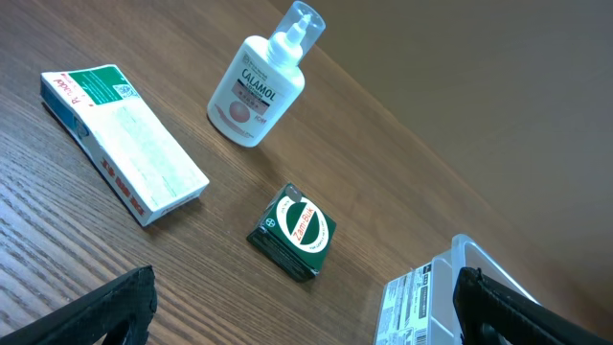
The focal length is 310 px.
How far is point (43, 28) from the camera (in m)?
0.251
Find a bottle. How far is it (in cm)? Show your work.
Pixel: (261, 86)
Edge pixels: (238, 51), (299, 92)
Apparent size = √((299 − 238)² + (92 − 51)²) = 73 px
Actual size ≈ 6.1 cm
Depth = focal length × actual size ÷ apparent size = 310 × 6.1 ÷ 73 = 25.9 cm
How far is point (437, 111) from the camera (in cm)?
59.0
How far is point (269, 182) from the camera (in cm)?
30.9
